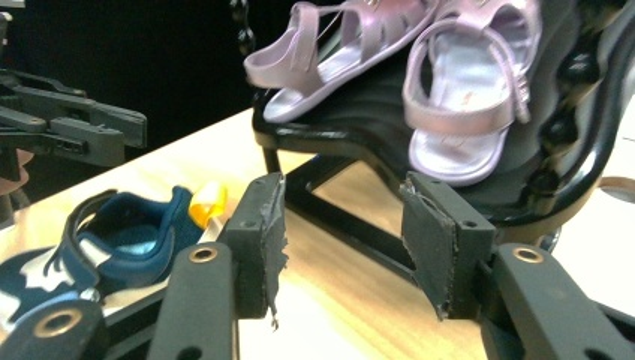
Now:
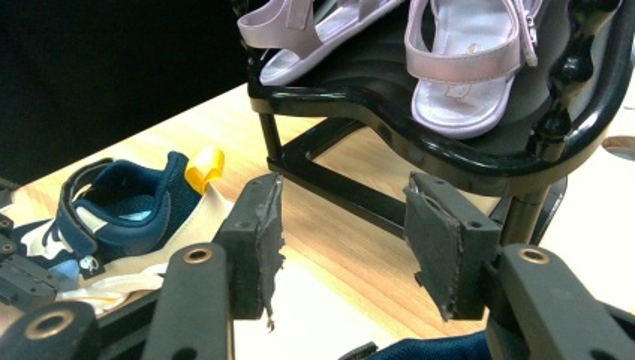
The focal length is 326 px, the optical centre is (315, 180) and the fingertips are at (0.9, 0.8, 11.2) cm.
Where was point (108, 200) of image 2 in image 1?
[112, 232]
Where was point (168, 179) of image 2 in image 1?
[172, 214]
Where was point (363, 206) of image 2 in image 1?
[361, 240]
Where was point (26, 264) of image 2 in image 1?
[26, 295]
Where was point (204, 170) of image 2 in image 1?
[207, 205]
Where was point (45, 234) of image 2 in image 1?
[47, 265]
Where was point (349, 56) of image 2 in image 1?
[351, 95]
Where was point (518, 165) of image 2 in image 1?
[512, 216]
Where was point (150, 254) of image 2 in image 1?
[152, 286]
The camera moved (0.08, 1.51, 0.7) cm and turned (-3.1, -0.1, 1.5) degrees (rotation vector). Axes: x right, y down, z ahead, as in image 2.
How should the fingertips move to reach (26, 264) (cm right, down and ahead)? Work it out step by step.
Match in image 1: (26, 295)
Lens distortion: small
Without the rotation = (26, 295) rotated by (3.1, 0.1, -1.5) degrees = (35, 283)
Shift in y = 283 - 264 = 19 px
Pixels from centre = 283 - 180 = 103 px
Depth = (focal length * move down - pixels from centre * move ahead) / shift = (326 * 1.51 - 103 * 0.7) / 19 = (492.26 - 72.1) / 19 = 420.16 / 19 = 22.1 cm
Right of the camera ~ -19.9 cm
Down from the camera ~ 5.8 cm
Offset = (right, down, depth) - fingertips = (-19.9, 5.8, 22.1) - (0.9, 0.8, 11.2) = (-20.8, 5.0, 10.9) cm
Between the fingers? no
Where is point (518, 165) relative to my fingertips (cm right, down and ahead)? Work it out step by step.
Match in image 1: (512, 216)
Lens distortion: small
Without the rotation = (512, 216) rotated by (3.1, 0.1, -1.5) degrees = (513, 193)
Shift in y = 193 - 165 = 28 px
Pixels from centre = 193 - 180 = 13 px
Depth = (focal length * move down - pixels from centre * move ahead) / shift = (326 * 1.51 - 13 * 0.7) / 28 = (492.26 - 9.1) / 28 = 483.16 / 28 = 17.3 cm
Right of the camera = (x - centre x) * depth / focal length = (518 - 315) * 17.3 / 326 = 10.8 cm
Down from the camera = (y - centre y) * depth / focal length = (165 - 180) * 17.3 / 326 = -0.8 cm
Offset = (right, down, depth) - fingertips = (10.8, -0.8, 17.3) - (0.9, 0.8, 11.2) = (9.9, -1.6, 6.1) cm
Between the fingers? no
